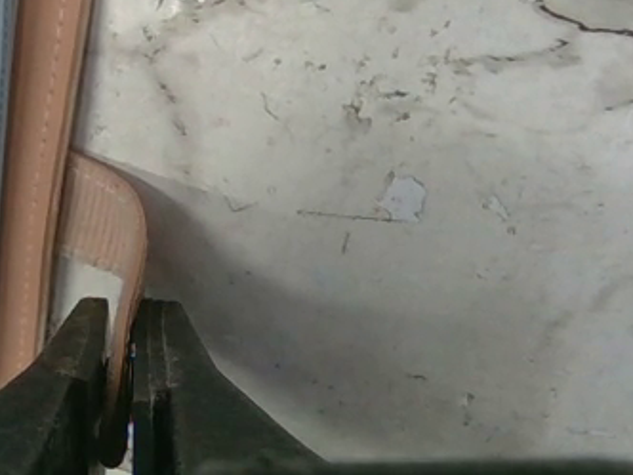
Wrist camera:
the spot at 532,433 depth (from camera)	14.5 cm
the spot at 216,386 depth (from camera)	10.0 cm
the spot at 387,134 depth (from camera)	12.8 cm
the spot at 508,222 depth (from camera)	12.9 cm
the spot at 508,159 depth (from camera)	12.5 cm
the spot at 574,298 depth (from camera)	13.3 cm
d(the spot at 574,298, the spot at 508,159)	2.4 cm
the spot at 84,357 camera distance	10.9 cm
